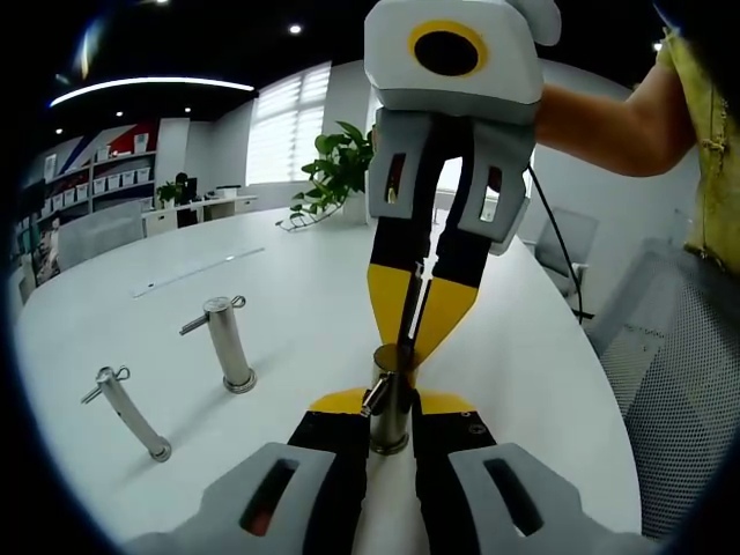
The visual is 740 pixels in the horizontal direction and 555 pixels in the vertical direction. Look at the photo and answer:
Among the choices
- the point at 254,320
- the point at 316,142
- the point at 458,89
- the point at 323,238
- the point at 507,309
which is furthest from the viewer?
the point at 316,142

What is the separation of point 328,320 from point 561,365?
9.25 inches

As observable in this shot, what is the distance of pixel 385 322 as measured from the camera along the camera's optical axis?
0.111m

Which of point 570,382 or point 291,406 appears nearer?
point 291,406

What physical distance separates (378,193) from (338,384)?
0.417 ft

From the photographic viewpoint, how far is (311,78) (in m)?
2.400

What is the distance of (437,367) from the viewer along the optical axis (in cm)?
18.4

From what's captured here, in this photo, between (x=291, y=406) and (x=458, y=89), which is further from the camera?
(x=291, y=406)

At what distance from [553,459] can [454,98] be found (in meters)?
0.205

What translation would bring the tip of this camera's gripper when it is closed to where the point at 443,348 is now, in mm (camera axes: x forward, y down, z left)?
(92, 1, -46)

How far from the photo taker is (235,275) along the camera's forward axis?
31.7 cm

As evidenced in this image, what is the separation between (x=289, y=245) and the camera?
487 millimetres

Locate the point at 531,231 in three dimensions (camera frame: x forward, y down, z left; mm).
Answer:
(1948, -460, -1325)

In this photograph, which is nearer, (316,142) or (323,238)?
(323,238)

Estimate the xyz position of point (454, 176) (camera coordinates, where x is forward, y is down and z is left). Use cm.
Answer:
(211.8, -100.5, -64.0)

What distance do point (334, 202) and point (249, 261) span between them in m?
0.393

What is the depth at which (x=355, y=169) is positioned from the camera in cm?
66.5

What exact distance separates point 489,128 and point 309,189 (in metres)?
3.161

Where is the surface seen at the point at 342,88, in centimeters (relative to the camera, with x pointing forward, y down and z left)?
(223.8, -233.7, 54.6)

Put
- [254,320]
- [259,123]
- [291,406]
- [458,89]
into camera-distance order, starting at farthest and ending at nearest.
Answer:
[259,123]
[254,320]
[291,406]
[458,89]

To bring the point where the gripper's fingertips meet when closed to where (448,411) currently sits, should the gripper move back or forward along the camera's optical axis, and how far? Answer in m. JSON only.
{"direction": "back", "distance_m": 0.031}

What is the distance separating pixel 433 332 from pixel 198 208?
4.246 m

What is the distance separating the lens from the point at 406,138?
0.106m

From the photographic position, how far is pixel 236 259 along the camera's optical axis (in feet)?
1.262

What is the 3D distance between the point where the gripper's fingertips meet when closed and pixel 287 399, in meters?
0.076

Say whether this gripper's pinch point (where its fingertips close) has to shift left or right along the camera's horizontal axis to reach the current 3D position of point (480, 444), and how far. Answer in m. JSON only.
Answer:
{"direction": "right", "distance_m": 0.027}

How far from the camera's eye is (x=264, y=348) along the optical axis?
182mm
